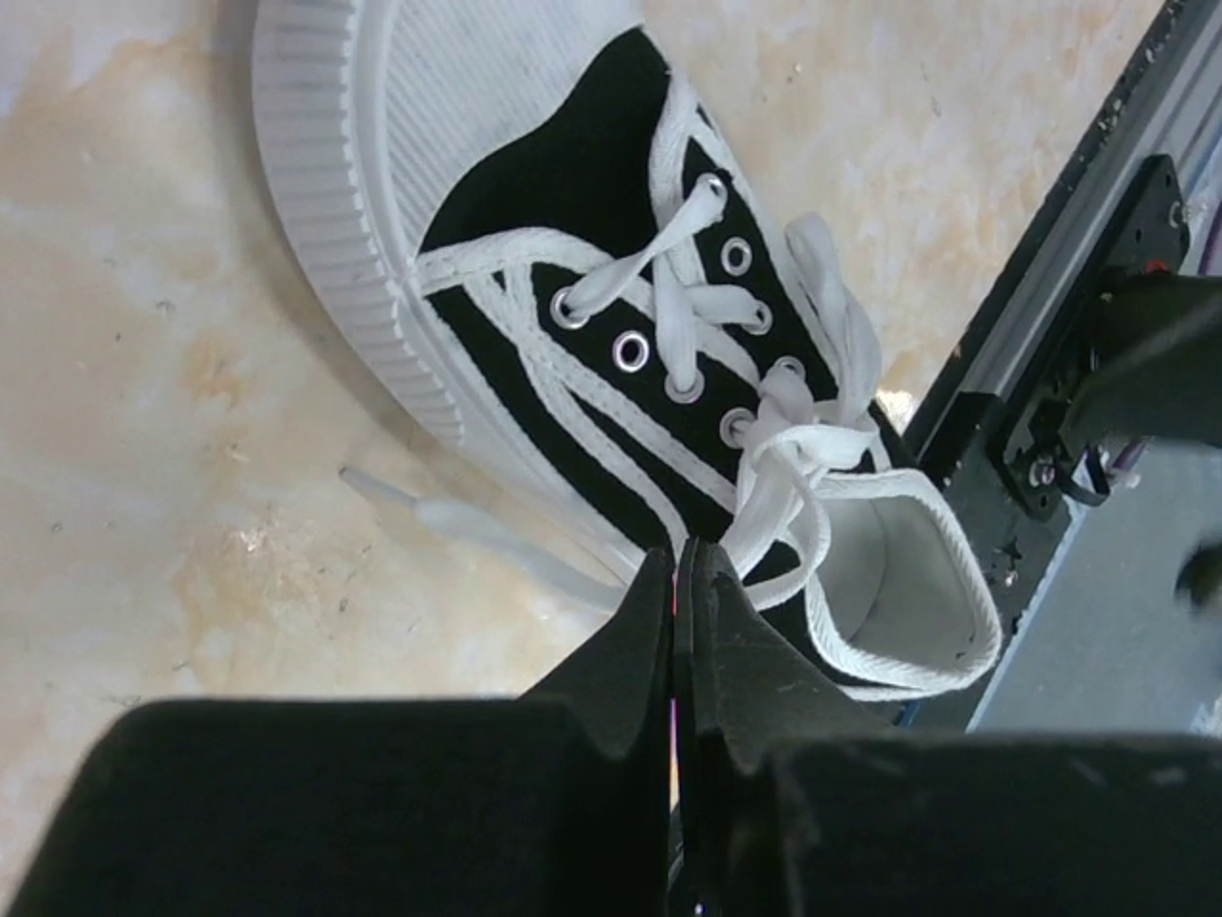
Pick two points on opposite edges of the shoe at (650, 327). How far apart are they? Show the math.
Real span ≈ 10.8 cm
Edges: (426, 428), (830, 247)
Apparent span = √((830 - 426)² + (428 - 247)²) = 443 px
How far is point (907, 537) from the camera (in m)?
0.243
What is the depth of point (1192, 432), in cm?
17.0
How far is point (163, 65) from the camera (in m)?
0.157
